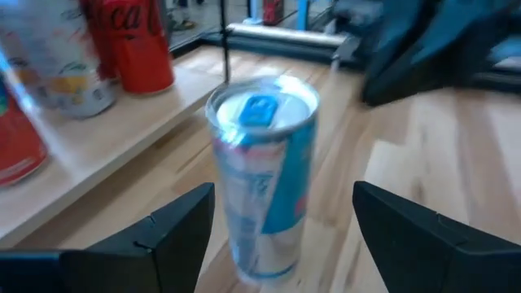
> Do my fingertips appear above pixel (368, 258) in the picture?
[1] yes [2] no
1
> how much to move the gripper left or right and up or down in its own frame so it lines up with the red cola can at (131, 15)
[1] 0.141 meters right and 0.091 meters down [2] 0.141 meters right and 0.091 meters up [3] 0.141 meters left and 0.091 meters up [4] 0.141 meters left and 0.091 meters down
3
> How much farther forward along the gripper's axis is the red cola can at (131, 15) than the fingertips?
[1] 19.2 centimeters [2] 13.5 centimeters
1
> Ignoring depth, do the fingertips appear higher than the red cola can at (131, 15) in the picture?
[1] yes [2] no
2
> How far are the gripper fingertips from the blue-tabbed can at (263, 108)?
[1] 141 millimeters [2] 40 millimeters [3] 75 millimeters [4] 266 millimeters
2
